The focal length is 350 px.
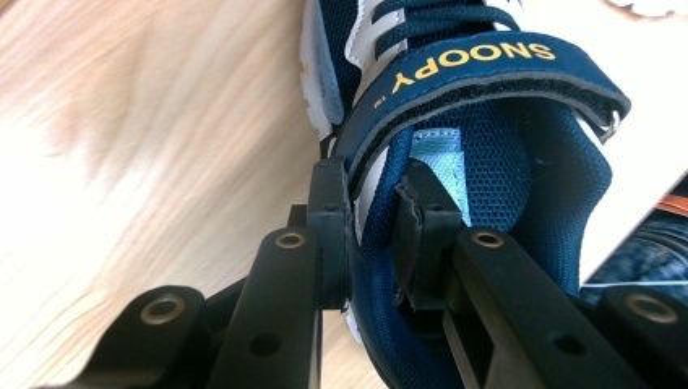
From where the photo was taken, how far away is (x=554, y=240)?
10.5cm

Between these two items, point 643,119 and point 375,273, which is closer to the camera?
point 375,273

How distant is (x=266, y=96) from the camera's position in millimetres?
173

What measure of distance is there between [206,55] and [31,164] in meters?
0.097

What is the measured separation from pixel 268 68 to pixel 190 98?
0.132 ft

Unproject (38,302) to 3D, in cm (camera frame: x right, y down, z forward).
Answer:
(-14.9, 5.2, 17.0)

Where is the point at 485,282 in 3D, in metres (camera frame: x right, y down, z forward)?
(0.026, 0.016, 0.065)

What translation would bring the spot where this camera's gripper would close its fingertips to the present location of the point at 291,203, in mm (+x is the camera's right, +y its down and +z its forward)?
(-31, 9, 70)

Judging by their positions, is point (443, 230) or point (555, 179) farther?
point (555, 179)

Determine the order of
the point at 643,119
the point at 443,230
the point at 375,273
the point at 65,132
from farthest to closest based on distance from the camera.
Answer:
the point at 643,119 → the point at 65,132 → the point at 375,273 → the point at 443,230

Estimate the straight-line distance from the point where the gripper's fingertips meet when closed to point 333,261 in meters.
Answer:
0.031

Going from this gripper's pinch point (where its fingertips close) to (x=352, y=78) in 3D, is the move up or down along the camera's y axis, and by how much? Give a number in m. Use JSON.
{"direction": "up", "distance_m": 0.042}

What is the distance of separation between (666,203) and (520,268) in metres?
0.306

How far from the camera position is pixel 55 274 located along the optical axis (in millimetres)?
170

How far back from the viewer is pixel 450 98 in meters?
0.093

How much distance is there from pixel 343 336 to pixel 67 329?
13.7cm

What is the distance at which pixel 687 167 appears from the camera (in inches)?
7.78

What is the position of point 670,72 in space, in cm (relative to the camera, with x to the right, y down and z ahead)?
(17.9, -6.7, 19.2)

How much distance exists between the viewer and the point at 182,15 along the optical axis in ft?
0.546

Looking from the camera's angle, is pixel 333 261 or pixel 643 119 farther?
pixel 643 119

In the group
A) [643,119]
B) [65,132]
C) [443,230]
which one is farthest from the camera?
[643,119]

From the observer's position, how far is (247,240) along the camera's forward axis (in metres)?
0.177

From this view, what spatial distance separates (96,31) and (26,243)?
0.349ft

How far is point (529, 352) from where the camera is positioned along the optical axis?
0.164 ft

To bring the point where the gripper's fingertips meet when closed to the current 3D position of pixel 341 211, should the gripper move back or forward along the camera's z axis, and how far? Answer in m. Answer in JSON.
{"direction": "back", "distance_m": 0.024}

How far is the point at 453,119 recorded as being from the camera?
12.4cm
